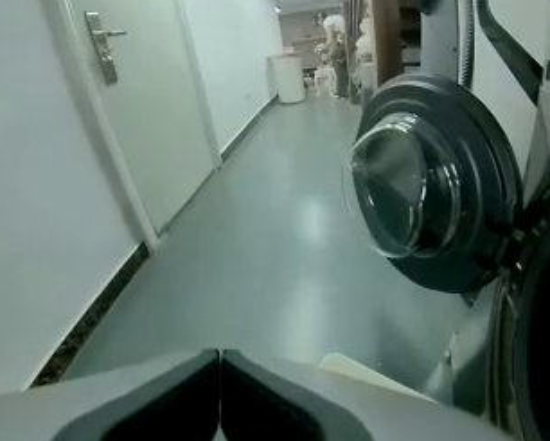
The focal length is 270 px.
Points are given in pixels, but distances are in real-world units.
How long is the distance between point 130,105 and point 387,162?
1.168 metres

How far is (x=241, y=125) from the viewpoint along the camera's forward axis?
8.986 feet

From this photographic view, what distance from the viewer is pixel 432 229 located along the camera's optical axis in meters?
0.500

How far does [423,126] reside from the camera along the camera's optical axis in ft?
1.609

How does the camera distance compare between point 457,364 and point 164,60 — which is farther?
point 164,60

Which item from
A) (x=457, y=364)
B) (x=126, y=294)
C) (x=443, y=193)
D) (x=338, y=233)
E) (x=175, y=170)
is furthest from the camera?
(x=175, y=170)

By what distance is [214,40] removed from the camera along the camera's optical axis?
2071 millimetres

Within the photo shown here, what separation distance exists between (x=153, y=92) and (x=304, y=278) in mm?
1231

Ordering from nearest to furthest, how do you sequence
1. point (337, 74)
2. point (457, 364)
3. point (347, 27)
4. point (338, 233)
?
1. point (457, 364)
2. point (338, 233)
3. point (347, 27)
4. point (337, 74)

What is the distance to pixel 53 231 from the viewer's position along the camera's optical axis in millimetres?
740

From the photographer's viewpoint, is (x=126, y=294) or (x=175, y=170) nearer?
(x=126, y=294)

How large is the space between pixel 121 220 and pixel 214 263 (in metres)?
0.473

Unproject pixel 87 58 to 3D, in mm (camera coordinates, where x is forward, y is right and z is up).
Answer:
(838, -744, 677)

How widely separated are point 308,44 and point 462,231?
5230 millimetres

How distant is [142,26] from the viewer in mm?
1160

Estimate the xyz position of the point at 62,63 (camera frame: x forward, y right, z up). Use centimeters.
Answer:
(72.5, -76.8, 59.5)

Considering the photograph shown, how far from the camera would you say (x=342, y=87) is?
3995 millimetres

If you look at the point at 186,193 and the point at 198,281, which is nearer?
the point at 198,281

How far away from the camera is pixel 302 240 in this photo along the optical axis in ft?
4.156

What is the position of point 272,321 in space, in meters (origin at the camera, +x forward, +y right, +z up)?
(0.904, -0.003, -0.346)

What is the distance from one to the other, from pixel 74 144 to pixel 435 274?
3.991ft

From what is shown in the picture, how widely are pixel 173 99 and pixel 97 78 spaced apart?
0.607 metres

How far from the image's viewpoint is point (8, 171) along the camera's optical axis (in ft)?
1.871
